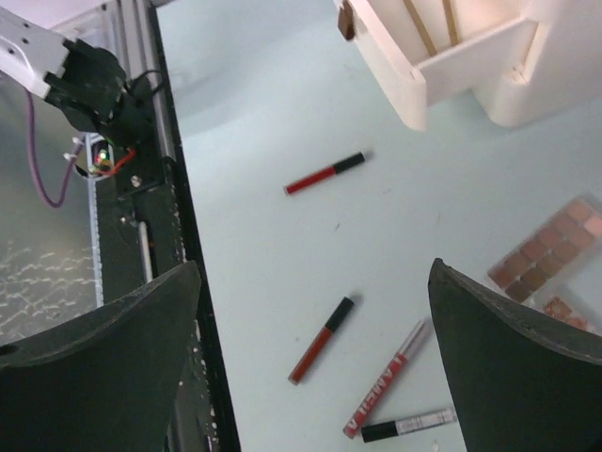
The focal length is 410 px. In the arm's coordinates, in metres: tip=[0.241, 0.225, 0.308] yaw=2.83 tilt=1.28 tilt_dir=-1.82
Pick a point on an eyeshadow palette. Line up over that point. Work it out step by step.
Eyeshadow palette: at (578, 230)
Spot straight below the gripper: (375, 345)
Gap right in the picture ≈ 0.211 m
Gap up in the picture ≈ 0.107 m
Picture right, in the arm's axes = (cos(yaw), sin(yaw)) = (cos(2.83), sin(2.83)) = (-0.952, 0.307)
Picture up, in the arm's axes = (-sin(yaw), cos(yaw)) = (-0.307, -0.952)
Move = gap right × picture right + gap up × picture up = 0.211 × (-0.952, 0.307) + 0.107 × (-0.307, -0.952) = (-0.234, -0.037) m
Goal = tip + move = (0.241, 0.225) + (-0.234, -0.037) = (0.007, 0.188) m
Distance to move = √((-0.234)² + (-0.037)²) = 0.237 m
Already lined up (within 0.02 m)? 0.237 ≥ 0.02, so no
